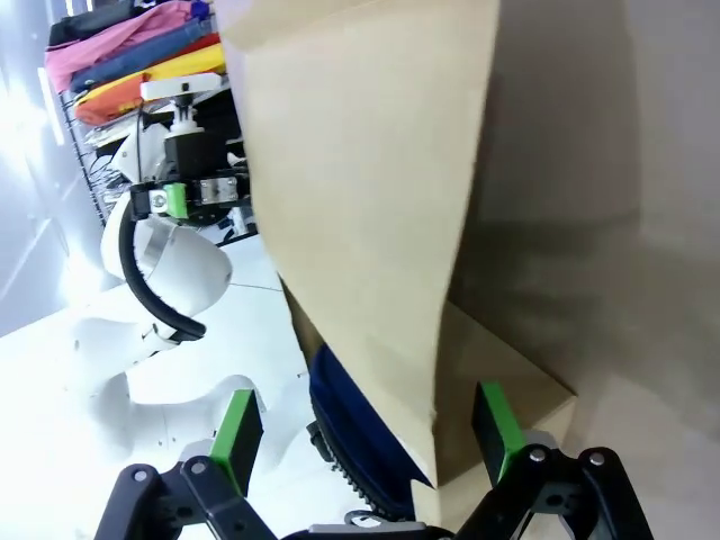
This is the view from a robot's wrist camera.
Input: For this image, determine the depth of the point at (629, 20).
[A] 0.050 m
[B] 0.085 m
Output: B
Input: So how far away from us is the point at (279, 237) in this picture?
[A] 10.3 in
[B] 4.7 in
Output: A
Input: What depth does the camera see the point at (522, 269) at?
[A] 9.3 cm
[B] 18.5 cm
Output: B
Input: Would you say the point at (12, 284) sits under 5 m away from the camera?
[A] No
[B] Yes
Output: B
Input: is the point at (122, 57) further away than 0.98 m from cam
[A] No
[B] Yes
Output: B
